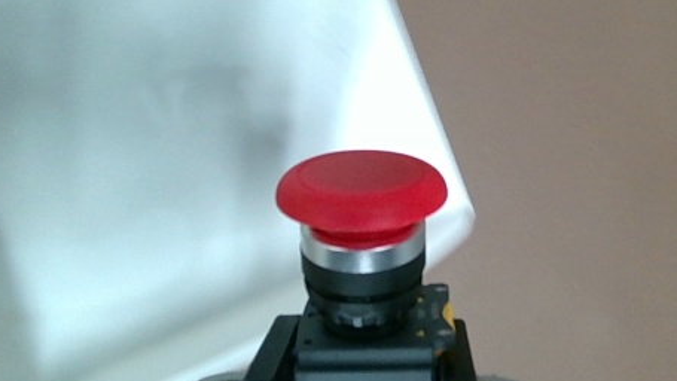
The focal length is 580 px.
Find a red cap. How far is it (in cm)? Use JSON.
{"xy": [359, 200], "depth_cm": 13.0}
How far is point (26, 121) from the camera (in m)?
0.28
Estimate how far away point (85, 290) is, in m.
0.29
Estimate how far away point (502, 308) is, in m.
0.47
